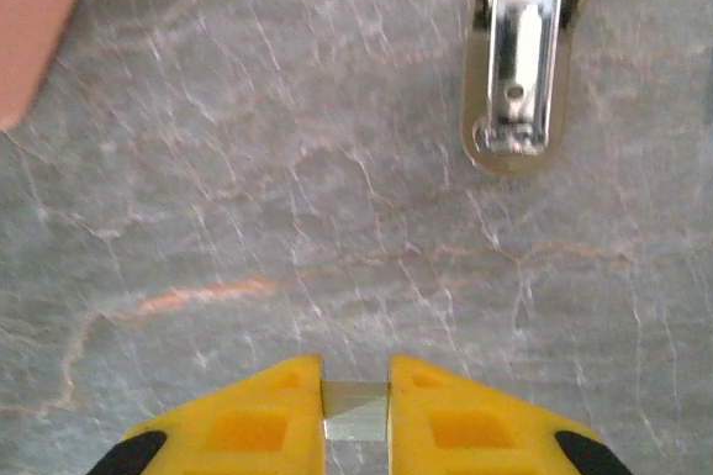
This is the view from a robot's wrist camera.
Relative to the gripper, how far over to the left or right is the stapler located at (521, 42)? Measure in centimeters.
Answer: 3.8cm right.
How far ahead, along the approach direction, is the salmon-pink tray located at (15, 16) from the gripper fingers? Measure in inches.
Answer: 2.8in.
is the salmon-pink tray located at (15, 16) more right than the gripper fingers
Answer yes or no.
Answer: No.
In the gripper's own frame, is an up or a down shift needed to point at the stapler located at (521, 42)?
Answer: Up.
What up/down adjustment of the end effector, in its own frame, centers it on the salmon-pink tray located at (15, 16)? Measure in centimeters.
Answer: 6.0cm up.
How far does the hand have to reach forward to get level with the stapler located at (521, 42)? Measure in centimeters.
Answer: 5.1cm.
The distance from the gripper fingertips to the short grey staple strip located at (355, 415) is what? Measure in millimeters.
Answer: 7mm.
